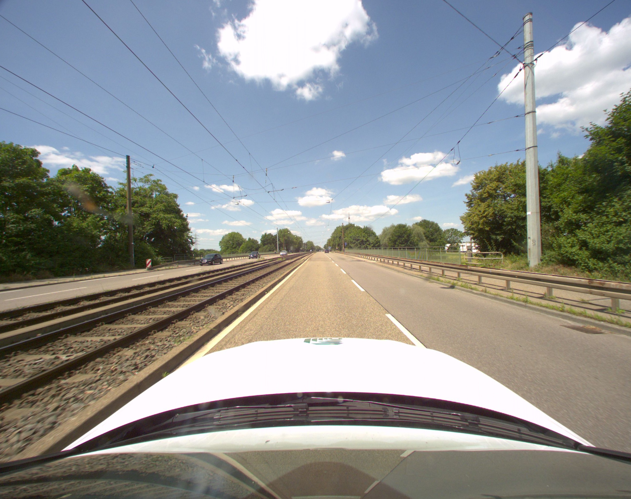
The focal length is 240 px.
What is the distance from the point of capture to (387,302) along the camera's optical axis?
6.66 metres

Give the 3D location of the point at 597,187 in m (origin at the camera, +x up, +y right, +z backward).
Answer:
(2.29, 10.62, -9.02)

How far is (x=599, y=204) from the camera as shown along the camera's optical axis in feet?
28.7

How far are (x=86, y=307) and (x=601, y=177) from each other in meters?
17.4

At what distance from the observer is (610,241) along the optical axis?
7.85 metres

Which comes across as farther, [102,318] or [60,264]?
[60,264]

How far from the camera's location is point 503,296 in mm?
6934

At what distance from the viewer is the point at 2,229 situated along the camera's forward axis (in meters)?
17.2

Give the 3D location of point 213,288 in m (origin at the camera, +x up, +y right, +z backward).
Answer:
(-1.60, -4.24, -9.37)

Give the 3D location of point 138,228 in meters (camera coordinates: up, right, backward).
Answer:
(2.53, -23.68, -30.80)

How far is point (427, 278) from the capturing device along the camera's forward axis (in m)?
11.4

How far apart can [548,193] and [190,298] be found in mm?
16527

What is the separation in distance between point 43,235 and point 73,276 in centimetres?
359

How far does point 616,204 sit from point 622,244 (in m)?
1.74

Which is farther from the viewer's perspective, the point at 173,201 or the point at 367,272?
the point at 173,201

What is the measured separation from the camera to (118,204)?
29.9m

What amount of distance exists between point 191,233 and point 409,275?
39.6m

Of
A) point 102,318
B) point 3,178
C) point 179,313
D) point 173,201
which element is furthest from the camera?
point 173,201

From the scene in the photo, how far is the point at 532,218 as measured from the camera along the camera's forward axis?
11163 mm

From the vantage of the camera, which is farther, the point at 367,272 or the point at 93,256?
the point at 93,256

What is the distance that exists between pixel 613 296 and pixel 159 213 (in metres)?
36.0

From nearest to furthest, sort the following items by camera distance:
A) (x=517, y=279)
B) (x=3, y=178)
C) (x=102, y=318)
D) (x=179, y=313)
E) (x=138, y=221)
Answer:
(x=102, y=318)
(x=179, y=313)
(x=517, y=279)
(x=3, y=178)
(x=138, y=221)

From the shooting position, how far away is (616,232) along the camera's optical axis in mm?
7876
